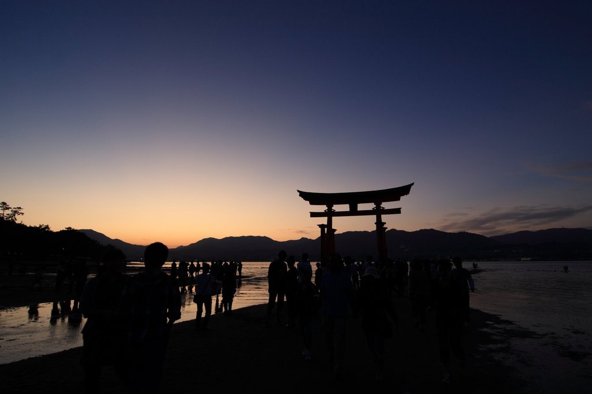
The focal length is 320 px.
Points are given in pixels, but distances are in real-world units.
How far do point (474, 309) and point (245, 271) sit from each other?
212 feet

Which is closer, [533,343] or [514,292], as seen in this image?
[533,343]

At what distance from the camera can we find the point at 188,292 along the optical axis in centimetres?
2414

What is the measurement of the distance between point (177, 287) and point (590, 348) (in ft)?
33.0

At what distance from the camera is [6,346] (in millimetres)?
7848

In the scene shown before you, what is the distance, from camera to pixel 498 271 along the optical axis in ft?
204

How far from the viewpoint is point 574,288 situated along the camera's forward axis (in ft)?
85.6

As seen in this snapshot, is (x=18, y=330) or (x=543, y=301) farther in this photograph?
(x=543, y=301)

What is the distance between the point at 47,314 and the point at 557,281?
43524mm

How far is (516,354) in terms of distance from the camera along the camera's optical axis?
23.6 ft

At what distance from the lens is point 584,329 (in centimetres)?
1033

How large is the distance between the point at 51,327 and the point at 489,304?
19.1m

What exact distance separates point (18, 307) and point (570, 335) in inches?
819

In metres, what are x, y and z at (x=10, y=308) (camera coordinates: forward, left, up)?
(13.82, 12.25, -4.80)

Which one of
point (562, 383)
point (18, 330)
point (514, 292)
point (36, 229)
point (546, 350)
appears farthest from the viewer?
point (36, 229)

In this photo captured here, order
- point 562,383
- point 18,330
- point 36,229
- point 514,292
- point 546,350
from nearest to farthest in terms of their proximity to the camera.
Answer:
point 562,383 → point 546,350 → point 18,330 → point 514,292 → point 36,229

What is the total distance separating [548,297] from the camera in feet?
65.3

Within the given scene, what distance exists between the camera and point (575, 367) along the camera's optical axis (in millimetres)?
6371

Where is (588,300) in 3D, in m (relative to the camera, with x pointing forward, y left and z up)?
(18.20, -16.53, -5.87)

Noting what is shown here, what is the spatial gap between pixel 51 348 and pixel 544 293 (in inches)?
1087

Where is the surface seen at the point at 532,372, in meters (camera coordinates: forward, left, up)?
(5.98, -4.40, -3.27)

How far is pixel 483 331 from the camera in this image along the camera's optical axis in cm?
961

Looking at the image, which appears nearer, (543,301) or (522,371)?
(522,371)
